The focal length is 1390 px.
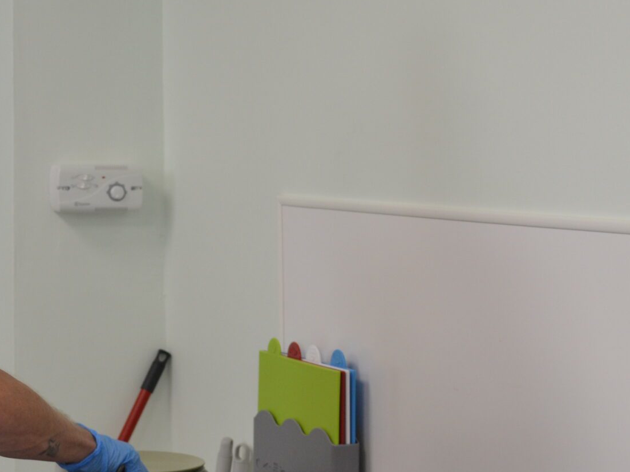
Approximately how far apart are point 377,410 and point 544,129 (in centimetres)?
58

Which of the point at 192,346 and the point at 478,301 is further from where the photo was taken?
the point at 192,346

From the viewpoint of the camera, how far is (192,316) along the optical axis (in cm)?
270

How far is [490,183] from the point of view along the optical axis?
184cm

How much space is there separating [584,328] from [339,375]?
551 mm

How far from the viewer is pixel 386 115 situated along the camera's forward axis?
6.78ft

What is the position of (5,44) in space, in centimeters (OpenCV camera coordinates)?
(-59, -37, 267)

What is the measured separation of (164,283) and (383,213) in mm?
839

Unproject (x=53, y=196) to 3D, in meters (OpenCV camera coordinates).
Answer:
(-0.50, -0.07, 2.67)

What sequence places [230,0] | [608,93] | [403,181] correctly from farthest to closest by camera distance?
[230,0], [403,181], [608,93]

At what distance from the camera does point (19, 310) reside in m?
2.66

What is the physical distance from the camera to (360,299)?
84.5 inches

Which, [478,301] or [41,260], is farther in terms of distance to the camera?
[41,260]

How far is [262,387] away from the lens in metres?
2.35

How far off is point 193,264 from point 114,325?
0.68 feet

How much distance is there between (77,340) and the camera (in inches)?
107

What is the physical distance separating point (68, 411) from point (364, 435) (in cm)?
79

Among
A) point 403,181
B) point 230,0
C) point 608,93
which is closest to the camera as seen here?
point 608,93

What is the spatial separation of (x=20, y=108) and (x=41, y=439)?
3.93 ft

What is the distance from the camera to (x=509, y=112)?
1.80 metres

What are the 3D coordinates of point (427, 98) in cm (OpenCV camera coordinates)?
(16, -19, 196)

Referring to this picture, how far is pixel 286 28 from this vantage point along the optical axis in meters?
2.33

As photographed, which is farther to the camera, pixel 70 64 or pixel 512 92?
pixel 70 64
